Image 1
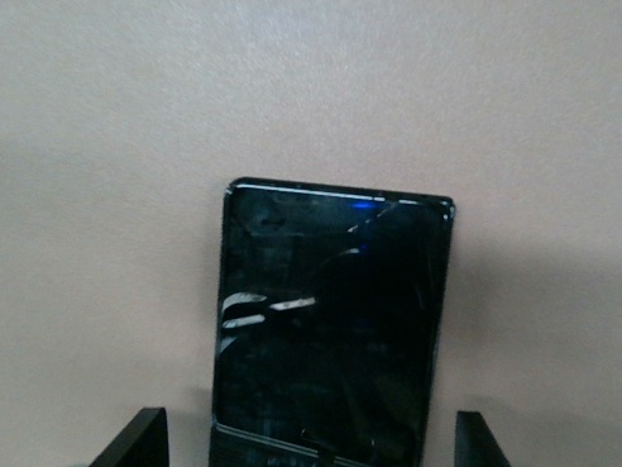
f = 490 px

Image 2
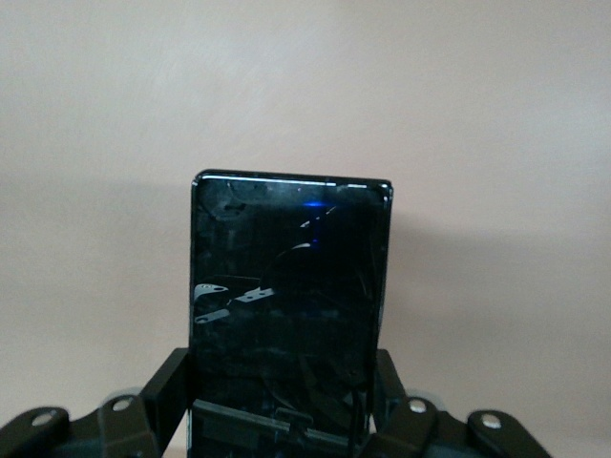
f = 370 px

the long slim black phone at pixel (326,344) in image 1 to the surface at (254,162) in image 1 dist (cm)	6.2
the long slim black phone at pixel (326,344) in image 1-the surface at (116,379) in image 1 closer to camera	long slim black phone at pixel (326,344) in image 1
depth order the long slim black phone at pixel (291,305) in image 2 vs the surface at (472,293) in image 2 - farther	surface at (472,293) in image 2
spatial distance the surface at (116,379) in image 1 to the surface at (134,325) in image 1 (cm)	2.1
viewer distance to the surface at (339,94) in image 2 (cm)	23.7
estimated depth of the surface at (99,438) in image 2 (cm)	10.0
